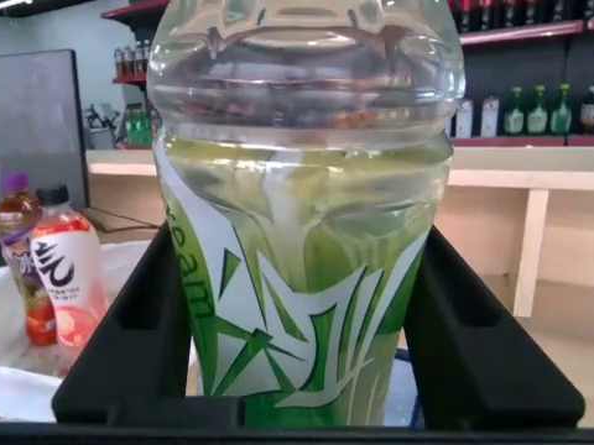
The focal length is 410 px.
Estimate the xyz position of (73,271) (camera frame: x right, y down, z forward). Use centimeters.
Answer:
(-22.7, 5.0, 39.2)

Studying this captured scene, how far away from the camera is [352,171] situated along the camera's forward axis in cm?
7.2

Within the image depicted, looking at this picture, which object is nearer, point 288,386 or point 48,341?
point 288,386

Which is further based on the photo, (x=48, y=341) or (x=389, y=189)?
(x=48, y=341)

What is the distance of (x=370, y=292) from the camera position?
8.4cm

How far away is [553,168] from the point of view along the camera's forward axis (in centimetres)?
45.9

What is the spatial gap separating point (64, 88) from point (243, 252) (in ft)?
2.50

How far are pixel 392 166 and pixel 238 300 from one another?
4.0 centimetres

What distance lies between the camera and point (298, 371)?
88mm

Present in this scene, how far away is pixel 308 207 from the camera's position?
0.237 feet

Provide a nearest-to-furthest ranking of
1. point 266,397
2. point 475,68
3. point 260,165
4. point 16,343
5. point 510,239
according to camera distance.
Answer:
point 260,165, point 266,397, point 16,343, point 510,239, point 475,68

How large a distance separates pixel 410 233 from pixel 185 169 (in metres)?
0.05

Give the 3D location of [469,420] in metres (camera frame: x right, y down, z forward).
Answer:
(0.030, 0.034, 0.072)

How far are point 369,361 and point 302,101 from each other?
6.0cm

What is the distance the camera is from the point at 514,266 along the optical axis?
1.708 ft

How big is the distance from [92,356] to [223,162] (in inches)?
1.70

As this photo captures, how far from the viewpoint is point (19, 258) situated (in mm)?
442

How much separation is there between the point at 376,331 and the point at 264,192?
0.04 m

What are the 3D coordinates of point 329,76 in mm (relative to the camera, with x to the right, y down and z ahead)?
(6, -26, 73)

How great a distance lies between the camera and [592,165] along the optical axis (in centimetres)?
46.0

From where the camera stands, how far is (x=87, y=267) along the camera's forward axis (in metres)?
0.40

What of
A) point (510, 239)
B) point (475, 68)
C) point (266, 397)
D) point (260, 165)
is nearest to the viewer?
point (260, 165)

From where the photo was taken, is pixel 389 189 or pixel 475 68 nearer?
pixel 389 189
